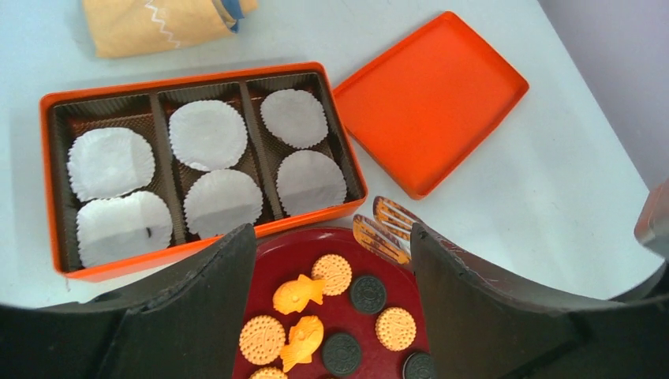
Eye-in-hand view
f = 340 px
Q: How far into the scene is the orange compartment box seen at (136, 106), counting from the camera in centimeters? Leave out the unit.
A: 40.5
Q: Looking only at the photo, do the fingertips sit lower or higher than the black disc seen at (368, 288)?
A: Higher.
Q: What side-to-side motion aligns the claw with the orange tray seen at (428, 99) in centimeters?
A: 15.0 to the right
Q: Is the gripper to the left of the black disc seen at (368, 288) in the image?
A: Yes.
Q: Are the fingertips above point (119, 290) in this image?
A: Yes.
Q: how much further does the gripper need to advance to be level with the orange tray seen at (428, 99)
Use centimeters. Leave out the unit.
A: 37.4
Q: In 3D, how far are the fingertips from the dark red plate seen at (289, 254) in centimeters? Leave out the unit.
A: 26.9
